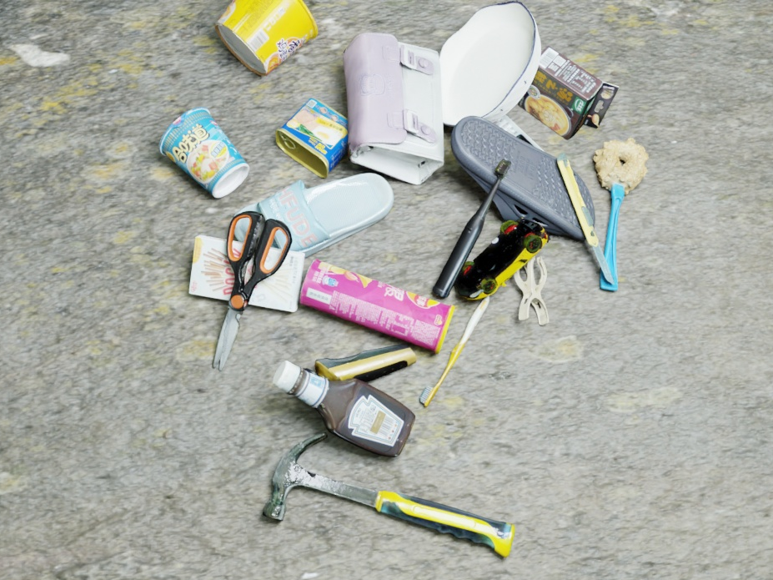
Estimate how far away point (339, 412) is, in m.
0.981
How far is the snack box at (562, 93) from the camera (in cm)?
118.1
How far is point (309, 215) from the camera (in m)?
1.089
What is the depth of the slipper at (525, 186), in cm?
114.2
